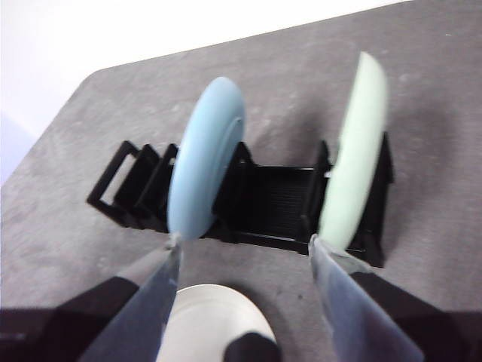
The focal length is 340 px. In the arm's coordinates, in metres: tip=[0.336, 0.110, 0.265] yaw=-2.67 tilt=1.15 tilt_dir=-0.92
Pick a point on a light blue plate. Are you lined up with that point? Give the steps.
Light blue plate: pixel (213, 133)
Spot straight below the gripper: below the image
Gap right in the image ~ -0.063 m
Gap up in the image ~ 0.181 m
Image right, in the arm's axes = (cos(yaw), sin(yaw)) = (cos(-2.67), sin(-2.67)) = (-0.891, -0.454)
Image up, in the arm's axes = (-sin(yaw), cos(yaw)) = (0.454, -0.891)
Move = gap right * image right + gap up * image up = -0.063 * (-0.891, -0.454) + 0.181 * (0.454, -0.891) = (0.138, -0.133) m
Target = tip + move = (0.336, 0.110) + (0.138, -0.133) = (0.474, -0.023) m
Distance to move = sqrt(0.138**2 + (-0.133)**2) = 0.192 m
Lined up (within 0.02 m)? 0.192 >= 0.02, so no
